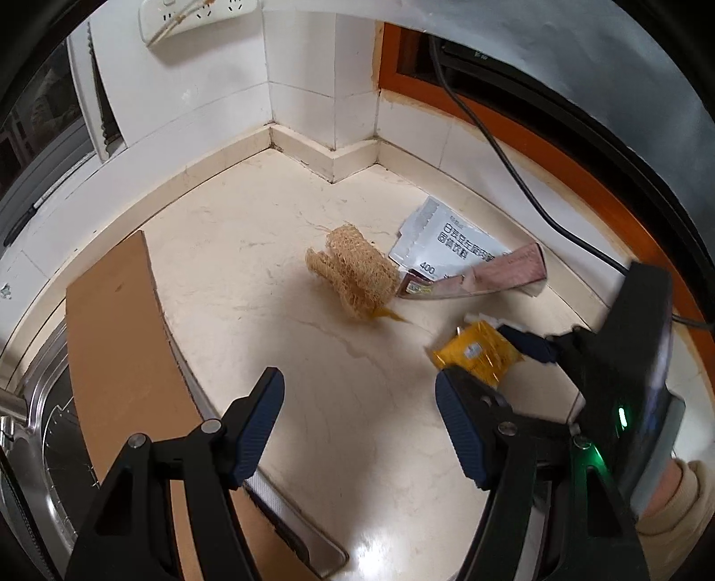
Input: Tell me if the spot at (337,527) is beyond 24 cm from the camera. Return JSON.
Output: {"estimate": false}
Input: Need to know if the spot at (438,465) is further from the camera than the spot at (250,399). Return JSON.
Output: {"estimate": true}
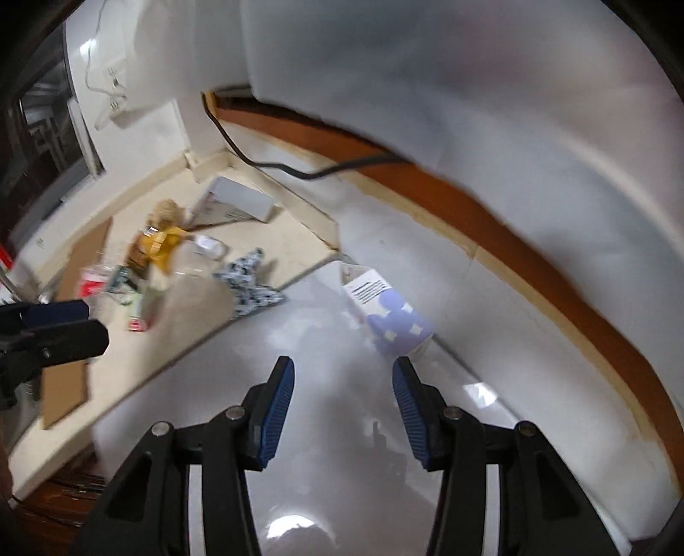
Input: Tell me if the spot at (459,168) is beyond 9 cm from the camera. Return JSON.
Output: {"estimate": false}
Input: Need to know if the spot at (264,430) is further from the camera than the spot at (271,352). Return JSON.
Output: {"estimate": false}
